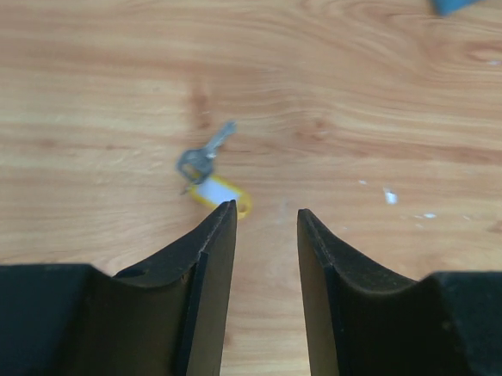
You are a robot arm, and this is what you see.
Q: Horizontally in the frame, is the small silver key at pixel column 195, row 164 to the right or left of the hand?
A) right B) left
A: B
Q: Is the yellow tag inside the sphere of radius 20 centimetres centered on the gripper fingertips?
A) No B) Yes
A: B
